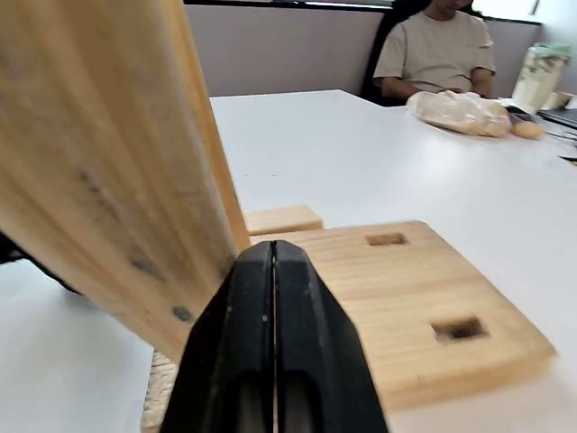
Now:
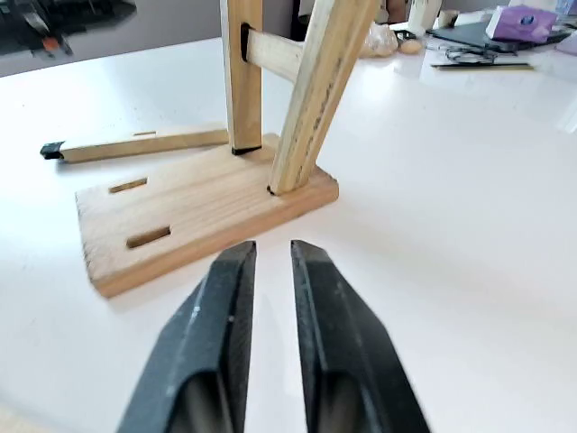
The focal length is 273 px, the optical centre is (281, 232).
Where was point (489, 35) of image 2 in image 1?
out of view
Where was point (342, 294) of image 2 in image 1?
on the gripper
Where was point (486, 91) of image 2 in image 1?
out of view
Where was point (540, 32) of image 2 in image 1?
out of view
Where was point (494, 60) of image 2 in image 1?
out of view
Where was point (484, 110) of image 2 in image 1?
out of view
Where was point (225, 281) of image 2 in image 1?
on the gripper
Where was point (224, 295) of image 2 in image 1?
on the gripper
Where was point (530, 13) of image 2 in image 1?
out of view
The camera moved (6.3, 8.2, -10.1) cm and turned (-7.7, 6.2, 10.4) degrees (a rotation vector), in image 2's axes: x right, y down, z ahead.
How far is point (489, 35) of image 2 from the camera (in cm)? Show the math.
Same point in image 1: out of view, so can't triangulate
Depth ≈ 66.6 cm
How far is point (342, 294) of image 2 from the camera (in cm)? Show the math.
Same point in image 1: it moves with the camera, so can't triangulate
Depth ≈ 6.6 cm
